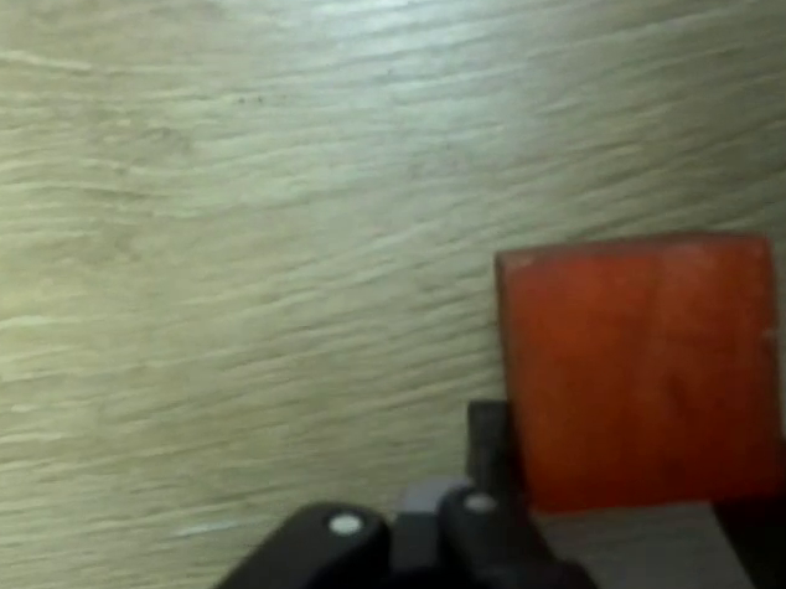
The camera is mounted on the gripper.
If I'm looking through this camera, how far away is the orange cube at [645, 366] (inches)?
5.5 inches
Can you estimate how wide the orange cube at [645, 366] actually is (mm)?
41 millimeters
